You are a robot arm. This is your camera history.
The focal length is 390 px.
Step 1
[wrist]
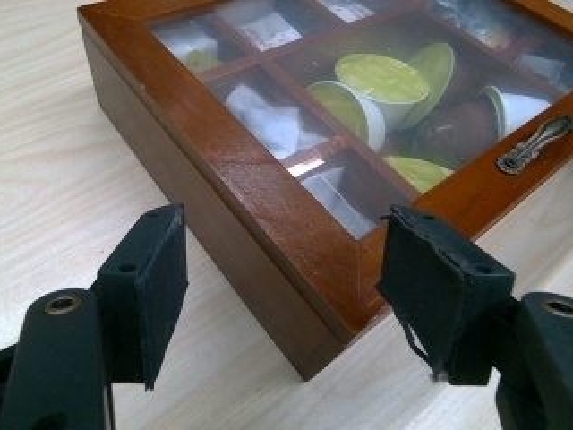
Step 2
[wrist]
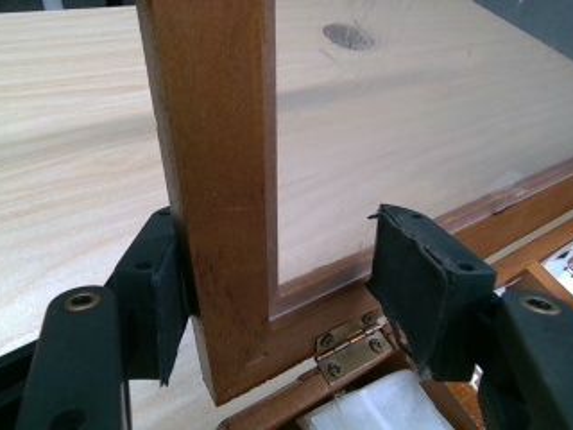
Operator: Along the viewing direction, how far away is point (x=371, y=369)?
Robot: about 4.7 in
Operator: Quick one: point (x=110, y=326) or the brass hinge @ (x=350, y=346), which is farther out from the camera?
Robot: the brass hinge @ (x=350, y=346)
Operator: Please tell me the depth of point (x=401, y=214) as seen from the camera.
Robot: about 3.8 in
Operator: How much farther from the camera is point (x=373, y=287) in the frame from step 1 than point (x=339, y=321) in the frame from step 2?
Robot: 1.0 in
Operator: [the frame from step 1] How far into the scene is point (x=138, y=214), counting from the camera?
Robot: about 7.4 in
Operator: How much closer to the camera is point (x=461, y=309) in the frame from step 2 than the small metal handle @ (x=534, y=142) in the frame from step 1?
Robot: 3.9 in
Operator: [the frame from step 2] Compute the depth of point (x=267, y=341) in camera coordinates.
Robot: about 3.5 in
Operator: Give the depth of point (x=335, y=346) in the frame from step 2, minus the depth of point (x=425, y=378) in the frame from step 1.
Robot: -2.6 in
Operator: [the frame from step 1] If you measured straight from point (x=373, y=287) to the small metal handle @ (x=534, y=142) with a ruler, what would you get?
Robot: about 4.1 in
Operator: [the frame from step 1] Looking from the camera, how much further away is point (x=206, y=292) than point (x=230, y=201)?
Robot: about 1.4 in
